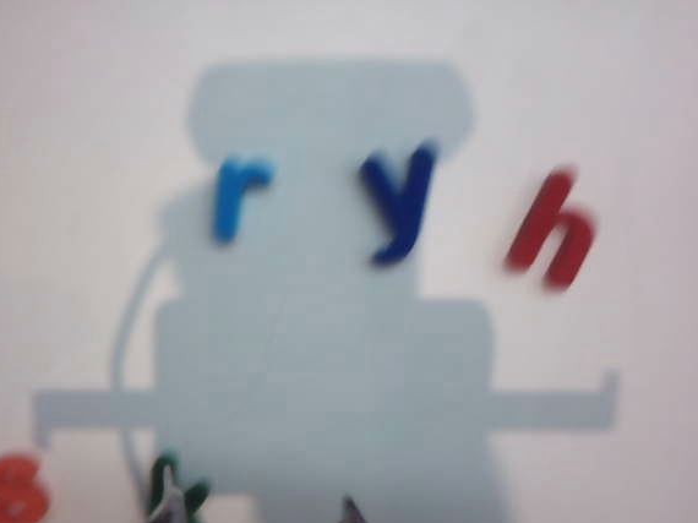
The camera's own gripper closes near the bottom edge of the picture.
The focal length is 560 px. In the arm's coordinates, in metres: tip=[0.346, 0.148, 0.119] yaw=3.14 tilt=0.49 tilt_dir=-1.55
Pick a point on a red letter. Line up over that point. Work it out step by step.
Red letter: pixel (544, 217)
Spot straight below the gripper: (292, 390)
Gap right in the picture ≈ 0.077 m
Gap up in the picture ≈ 0.057 m
Picture right, in the arm's axes = (cos(yaw), sin(yaw)) = (cos(3.14), sin(3.14)) = (-1.000, 0.002)
Picture up, in the arm's axes = (-sin(yaw), cos(yaw)) = (-0.002, -1.000)
Move = gap right * picture right + gap up * picture up = 0.077 * (-1.000, 0.002) + 0.057 * (-0.002, -1.000) = (-0.077, -0.057) m
Target = tip + move = (0.346, 0.148) + (-0.077, -0.057) = (0.269, 0.091) m
Distance to move = sqrt((-0.077)^2 + (-0.057)^2) = 0.096 m
Lined up before moving (within 0.02 m)? 0.096 >= 0.02, so no
